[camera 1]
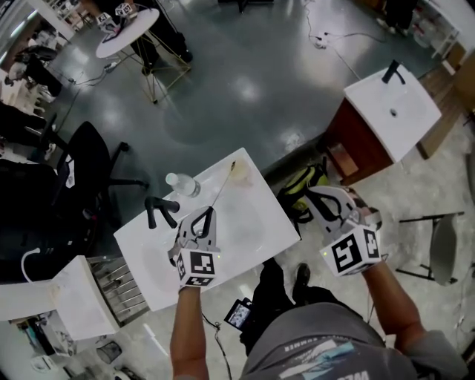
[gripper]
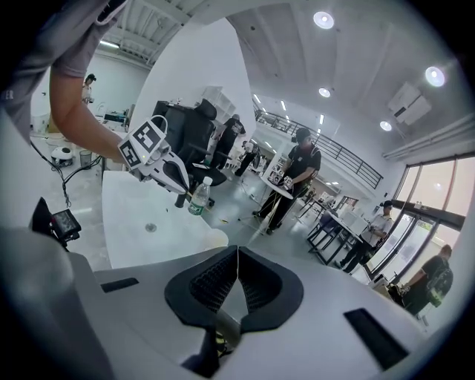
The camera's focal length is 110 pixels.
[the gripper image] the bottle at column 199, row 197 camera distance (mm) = 421
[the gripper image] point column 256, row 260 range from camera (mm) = 81
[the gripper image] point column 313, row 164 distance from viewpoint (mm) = 1271
